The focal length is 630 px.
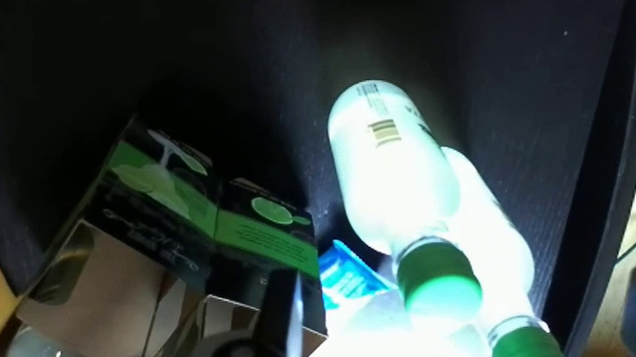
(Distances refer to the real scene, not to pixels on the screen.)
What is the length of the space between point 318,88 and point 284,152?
0.041m

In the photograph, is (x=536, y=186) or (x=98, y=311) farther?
(x=536, y=186)

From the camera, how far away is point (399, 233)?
221mm

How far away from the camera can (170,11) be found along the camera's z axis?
0.313m

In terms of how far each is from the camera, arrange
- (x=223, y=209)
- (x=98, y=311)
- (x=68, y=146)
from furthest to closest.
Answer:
(x=68, y=146)
(x=223, y=209)
(x=98, y=311)

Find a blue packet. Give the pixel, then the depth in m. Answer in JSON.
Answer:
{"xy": [345, 273], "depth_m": 0.368}

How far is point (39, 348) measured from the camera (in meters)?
0.267

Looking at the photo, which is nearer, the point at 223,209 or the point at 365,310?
the point at 223,209

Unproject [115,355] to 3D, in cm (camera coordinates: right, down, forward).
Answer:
(-8.7, 7.7, 27.1)

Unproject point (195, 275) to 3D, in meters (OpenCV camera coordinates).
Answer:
(-0.049, 0.039, 0.253)

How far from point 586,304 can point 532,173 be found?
14.0 cm

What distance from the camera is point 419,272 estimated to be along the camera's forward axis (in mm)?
195

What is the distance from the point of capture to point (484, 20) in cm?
32.5

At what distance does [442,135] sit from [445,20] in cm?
6.3

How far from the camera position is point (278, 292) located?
5.51 inches

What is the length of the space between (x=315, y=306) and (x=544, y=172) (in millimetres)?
167

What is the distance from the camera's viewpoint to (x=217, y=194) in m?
0.325

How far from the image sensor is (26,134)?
333 mm
